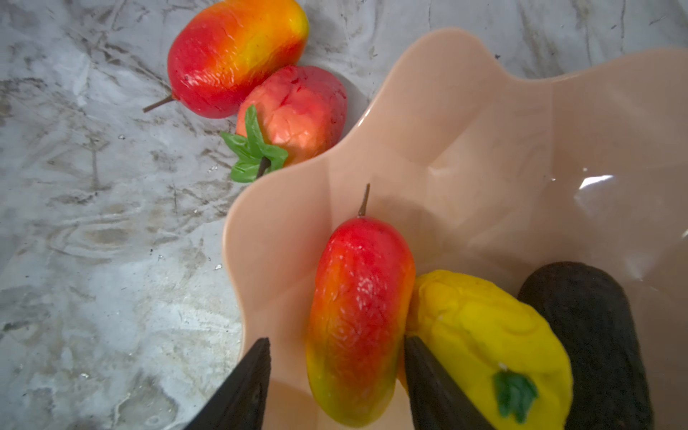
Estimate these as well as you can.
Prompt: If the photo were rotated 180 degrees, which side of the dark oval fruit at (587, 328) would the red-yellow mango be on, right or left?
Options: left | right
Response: right

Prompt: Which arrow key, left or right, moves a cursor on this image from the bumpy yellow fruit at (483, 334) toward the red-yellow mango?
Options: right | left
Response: left

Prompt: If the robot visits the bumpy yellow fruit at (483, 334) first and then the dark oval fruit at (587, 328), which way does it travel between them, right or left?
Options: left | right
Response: right

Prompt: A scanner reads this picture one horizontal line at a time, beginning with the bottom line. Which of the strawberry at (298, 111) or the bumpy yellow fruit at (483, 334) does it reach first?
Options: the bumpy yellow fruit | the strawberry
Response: the bumpy yellow fruit

